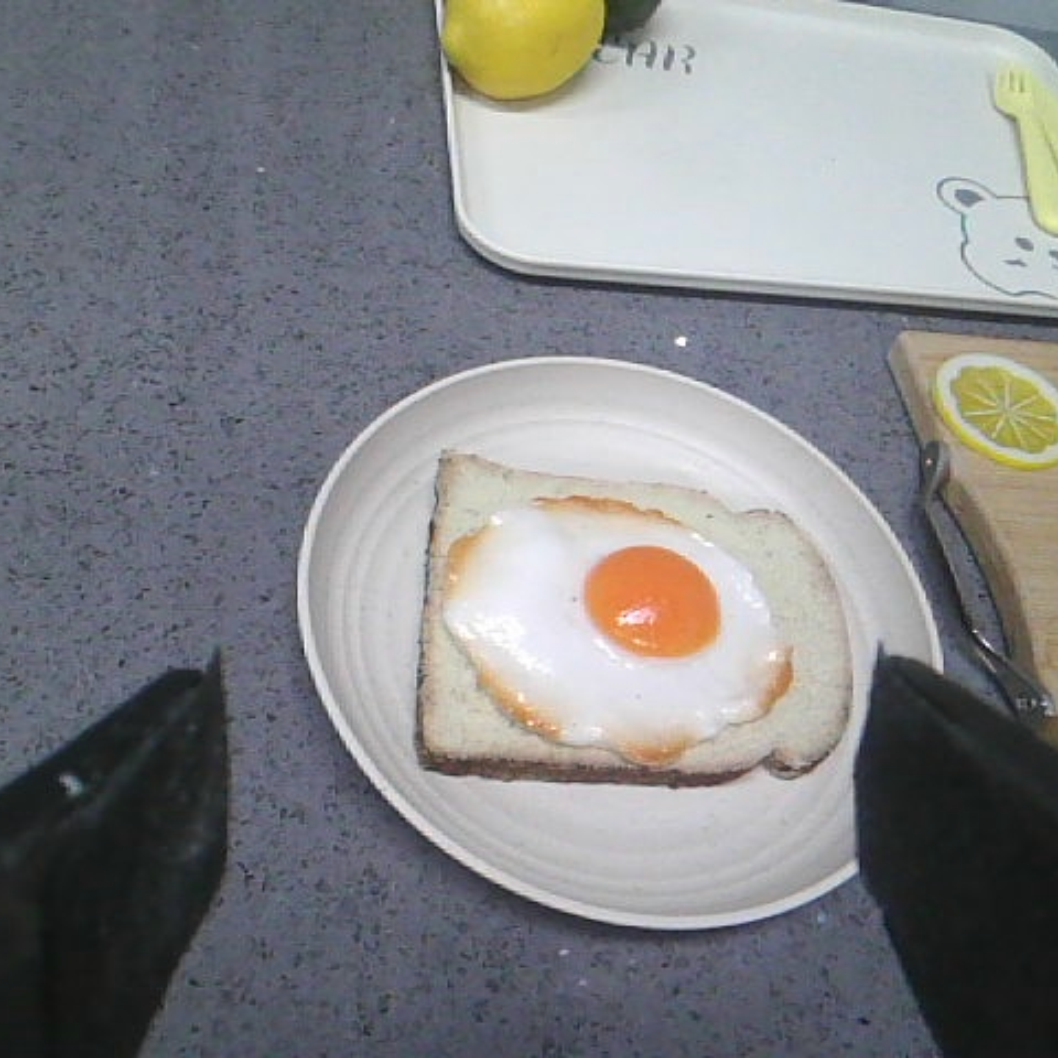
depth of the white tray @ [810, 148]
(in metres)
Answer:
Around 0.553 meters
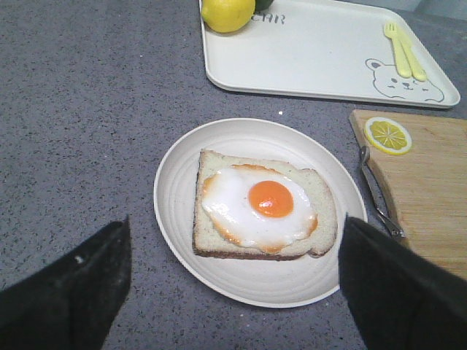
depth of the round white plate @ [299, 282]
(in metres)
Answer:
Around 0.302 meters
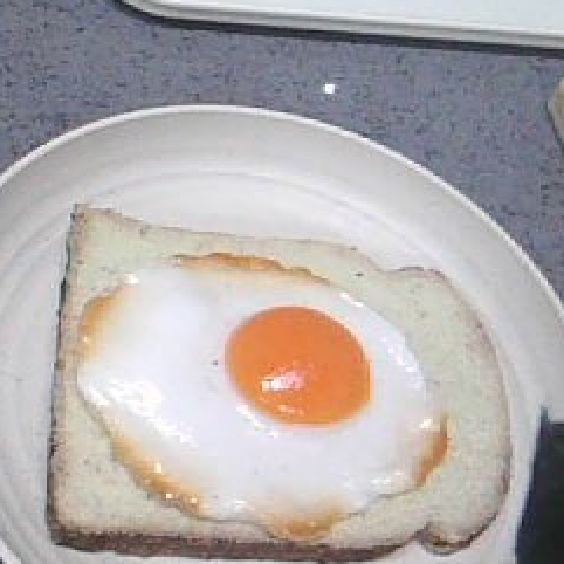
depth of the bread @ [99, 509]
(in metres)
Answer:
Around 0.294 meters
